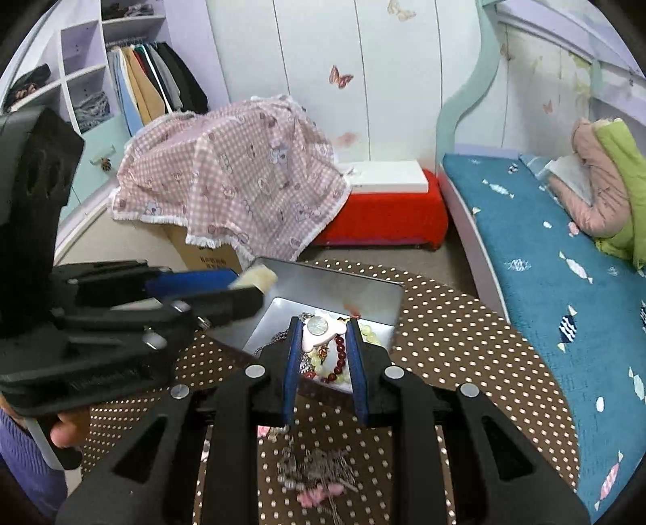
Tell me how far into the scene the pink checked cloth at [234, 178] sits, measured from the camera.
(A) 41.7 centimeters
(B) 71.7 centimeters
Answer: (B) 71.7 centimeters
What depth does the camera see the silver disc at [319, 329] at?
(A) 6.7 centimeters
(B) 12.3 centimeters
Answer: (B) 12.3 centimeters
Depth estimate for the spot at pixel [226, 273], please.
(A) 7.6 centimeters
(B) 15.2 centimeters
Answer: (B) 15.2 centimeters
Depth check: which is nearer the camera, the spot at pixel [265, 174] or the spot at pixel [490, 335]?
(A) the spot at pixel [265, 174]
(B) the spot at pixel [490, 335]
Answer: (B) the spot at pixel [490, 335]
Could you tell me how far apart the pink checked cloth at [234, 178] and the spot at pixel [397, 246] really are?
(A) 94.1 centimeters
(B) 191.6 centimeters
(C) 134.2 centimeters
(D) 273.4 centimeters
Answer: (A) 94.1 centimeters
Tell me how far into the scene the spot at pixel [425, 211] sits, measured from the camera.
(A) 196.1 centimeters
(B) 350.4 centimeters
(C) 626.2 centimeters
(D) 109.7 centimeters
Answer: (D) 109.7 centimeters
How far away does the spot at pixel [321, 333] sit from the point where this was shot?
(A) 3.7 centimeters
(B) 22.2 centimeters
(C) 6.8 centimeters
(D) 12.3 centimeters
Answer: (D) 12.3 centimeters
What depth does the camera see the spot at pixel [432, 81] at?
(A) 91.4 centimeters
(B) 42.1 centimeters
Answer: (A) 91.4 centimeters
